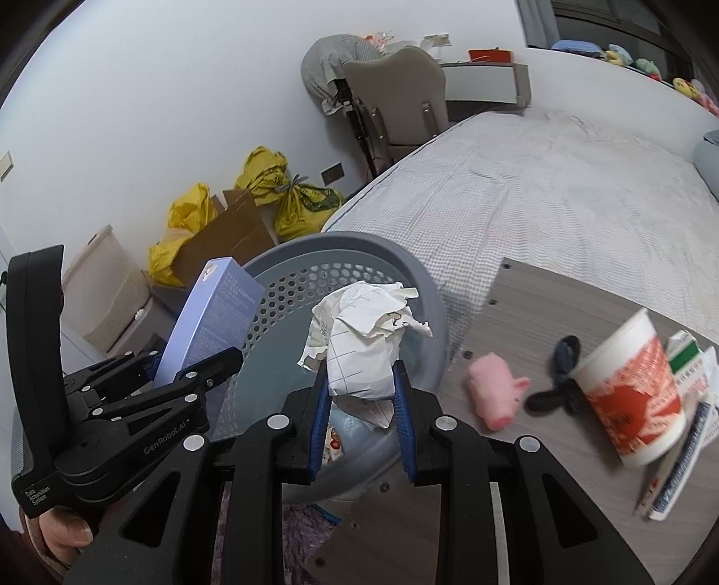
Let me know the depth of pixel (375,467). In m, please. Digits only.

0.138

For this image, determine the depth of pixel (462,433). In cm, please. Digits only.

7.0

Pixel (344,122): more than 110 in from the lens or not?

No.

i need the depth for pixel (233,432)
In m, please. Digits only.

0.252

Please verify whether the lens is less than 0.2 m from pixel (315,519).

No.

